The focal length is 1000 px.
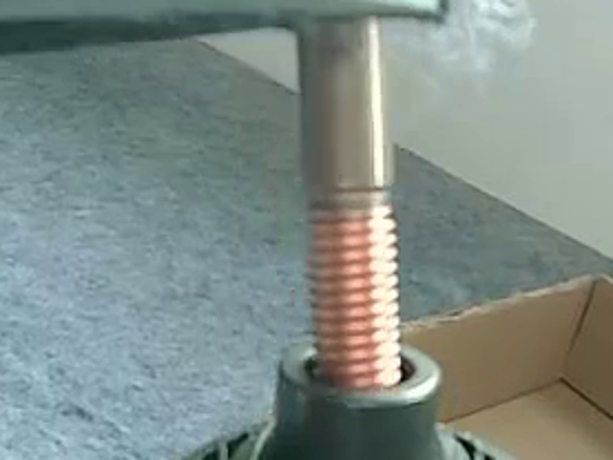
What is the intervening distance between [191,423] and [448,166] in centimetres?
28.7

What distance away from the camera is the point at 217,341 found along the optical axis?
390 mm

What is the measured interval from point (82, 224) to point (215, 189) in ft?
0.26

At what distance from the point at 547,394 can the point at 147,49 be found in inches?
15.41

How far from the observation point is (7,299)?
394 millimetres

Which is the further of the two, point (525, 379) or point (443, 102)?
point (443, 102)

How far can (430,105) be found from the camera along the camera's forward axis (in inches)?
22.99

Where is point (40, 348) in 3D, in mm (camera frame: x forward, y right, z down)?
(370, -95, 43)

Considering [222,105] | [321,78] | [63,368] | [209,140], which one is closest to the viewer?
[321,78]

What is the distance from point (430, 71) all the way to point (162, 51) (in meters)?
0.19

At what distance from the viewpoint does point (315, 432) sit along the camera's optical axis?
11.2 centimetres

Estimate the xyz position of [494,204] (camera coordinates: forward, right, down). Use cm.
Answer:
(55.3, 10.5, -1.4)

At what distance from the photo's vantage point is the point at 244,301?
420 mm

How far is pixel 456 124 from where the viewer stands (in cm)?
57.3

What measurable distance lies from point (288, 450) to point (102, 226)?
0.35 metres

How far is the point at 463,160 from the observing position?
574 millimetres

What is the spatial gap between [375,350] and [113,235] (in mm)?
350

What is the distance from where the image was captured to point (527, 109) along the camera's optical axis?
0.54m

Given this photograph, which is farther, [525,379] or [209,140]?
[209,140]

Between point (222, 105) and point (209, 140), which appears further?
point (222, 105)

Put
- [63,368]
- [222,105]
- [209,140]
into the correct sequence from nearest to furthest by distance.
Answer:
[63,368] → [209,140] → [222,105]

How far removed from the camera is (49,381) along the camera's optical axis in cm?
35.3

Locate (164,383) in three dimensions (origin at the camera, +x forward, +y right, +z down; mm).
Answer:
(362, -50, 55)
